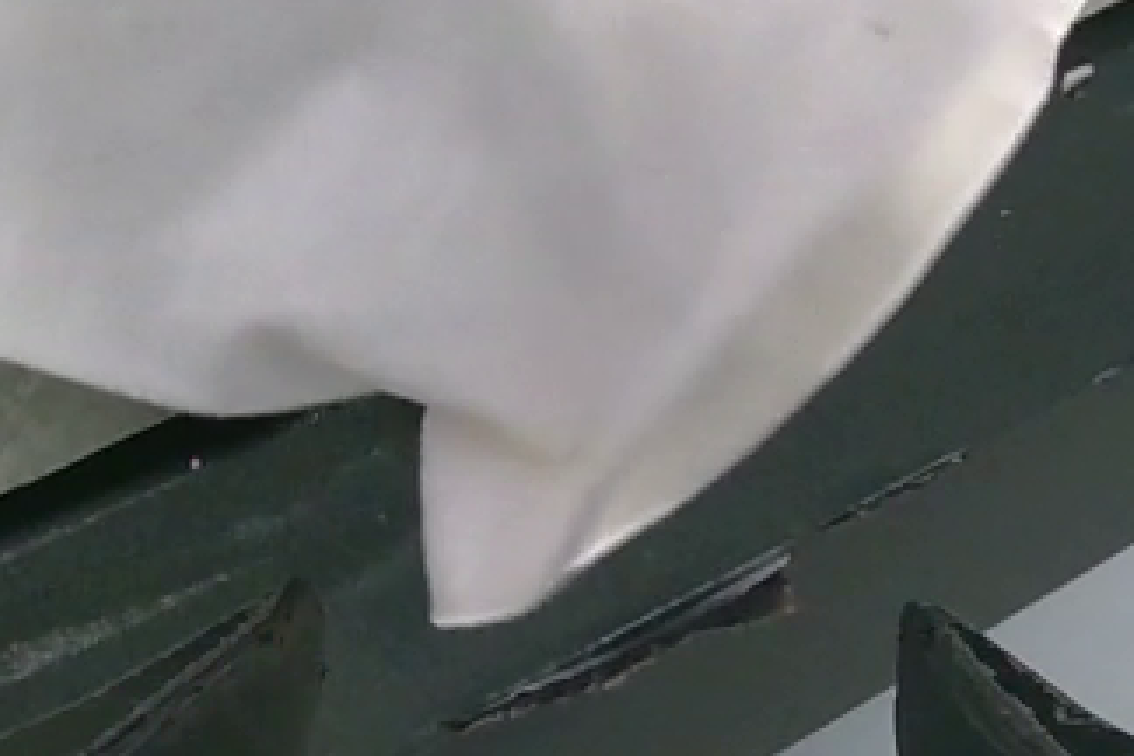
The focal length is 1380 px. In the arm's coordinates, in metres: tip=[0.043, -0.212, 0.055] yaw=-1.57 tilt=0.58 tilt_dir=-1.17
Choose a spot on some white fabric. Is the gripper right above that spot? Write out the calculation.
White fabric: at (505, 19)
Going straight down, the gripper lands at: (448, 422)
Gap right in the image: about 0.014 m
Gap up in the image: about 0.050 m
Image right, in the arm's axes = (cos(yaw), sin(yaw)) = (cos(-1.57), sin(-1.57)) = (0.001, -1.000)
Image up, in the arm's axes = (-sin(yaw), cos(yaw)) = (1.000, 0.001)
Move = gap right * image right + gap up * image up = 0.014 * (0.001, -1.000) + 0.050 * (1.000, 0.001) = (0.050, -0.014) m
Goal = tip + move = (0.043, -0.212) + (0.050, -0.014) = (0.093, -0.226) m
Length of the move = sqrt(0.050^2 + (-0.014)^2) = 0.052 m
Lined up (within 0.02 m)? 0.052 >= 0.02, so no
